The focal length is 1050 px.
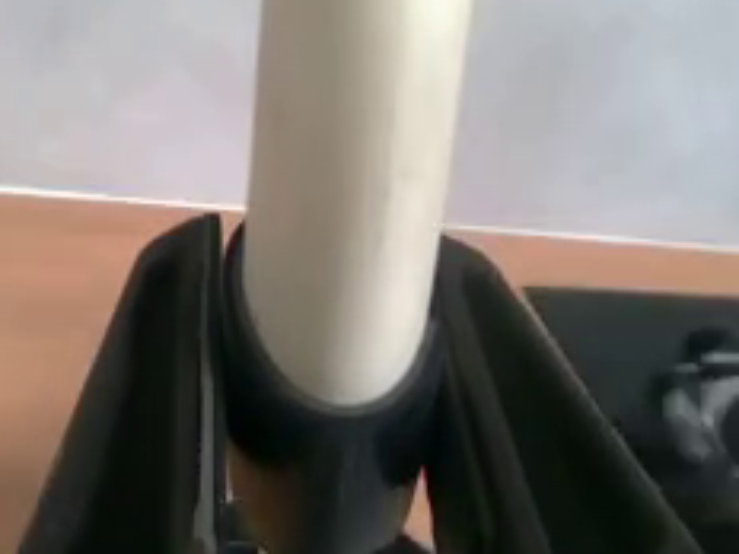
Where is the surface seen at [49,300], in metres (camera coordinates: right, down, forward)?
(-0.215, 0.015, 0.678)

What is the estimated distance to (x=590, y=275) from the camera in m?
0.899

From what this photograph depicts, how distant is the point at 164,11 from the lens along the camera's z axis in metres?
0.681

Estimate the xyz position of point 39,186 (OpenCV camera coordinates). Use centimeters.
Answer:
(-24.5, -6.8, 74.8)

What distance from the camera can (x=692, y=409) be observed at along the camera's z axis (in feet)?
2.545

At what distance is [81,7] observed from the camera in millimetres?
666

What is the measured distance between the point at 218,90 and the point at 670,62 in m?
0.346

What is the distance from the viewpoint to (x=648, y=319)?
85.4 cm

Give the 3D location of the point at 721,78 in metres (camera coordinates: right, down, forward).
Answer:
(0.270, -0.155, 0.859)

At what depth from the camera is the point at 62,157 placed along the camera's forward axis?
74.1cm

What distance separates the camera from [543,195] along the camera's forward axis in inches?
34.43

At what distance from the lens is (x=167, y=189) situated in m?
0.788

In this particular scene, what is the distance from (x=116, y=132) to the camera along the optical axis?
0.741 m
